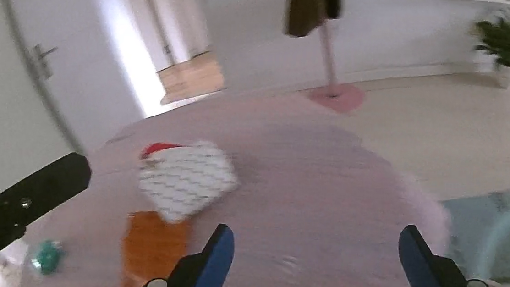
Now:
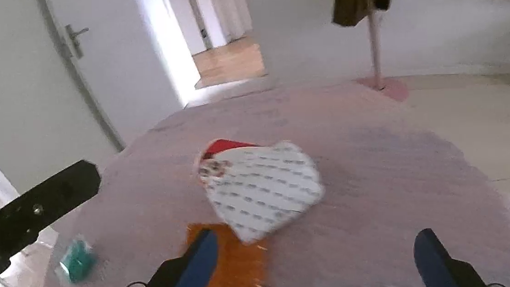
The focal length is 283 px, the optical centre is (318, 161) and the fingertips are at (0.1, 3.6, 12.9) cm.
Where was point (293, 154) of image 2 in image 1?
[210, 149]
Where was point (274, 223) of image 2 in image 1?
[193, 207]
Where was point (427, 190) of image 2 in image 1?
[325, 175]
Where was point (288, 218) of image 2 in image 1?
[204, 202]
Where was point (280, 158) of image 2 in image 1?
[199, 153]
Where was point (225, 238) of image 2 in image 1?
[155, 221]
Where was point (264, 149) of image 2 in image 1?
[189, 148]
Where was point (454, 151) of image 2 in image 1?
[355, 140]
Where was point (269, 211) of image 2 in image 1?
[188, 197]
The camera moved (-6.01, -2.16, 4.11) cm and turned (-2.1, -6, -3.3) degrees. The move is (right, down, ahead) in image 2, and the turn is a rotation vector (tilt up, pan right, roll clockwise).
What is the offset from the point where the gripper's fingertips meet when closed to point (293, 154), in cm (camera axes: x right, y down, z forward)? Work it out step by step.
Same point in image 1: (210, 149)
Lens distortion: too large to triangulate
Depth ≈ 23.8 cm
Right of the camera = (x - centre x) × depth / focal length = (293 - 318) × 23.8 / 283 = -2.1 cm
Down from the camera = (y - centre y) × depth / focal length = (154 - 161) × 23.8 / 283 = -0.6 cm
From the fingertips = (right, down, depth) - fingertips = (-2.1, -0.6, 23.8) - (0.1, 3.6, 12.9) = (-2.2, -4.2, 10.9) cm
Between the fingers? no
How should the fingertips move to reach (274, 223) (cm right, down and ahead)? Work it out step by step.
Same point in image 1: (193, 207)
Lens distortion: too large to triangulate
Depth ≈ 22.2 cm
Right of the camera = (x - centre x) × depth / focal length = (274 - 318) × 22.2 / 283 = -3.5 cm
Down from the camera = (y - centre y) × depth / focal length = (223 - 161) × 22.2 / 283 = 4.9 cm
From the fingertips = (right, down, depth) - fingertips = (-3.5, 4.9, 22.2) - (0.1, 3.6, 12.9) = (-3.6, 1.3, 9.3) cm
Between the fingers? no
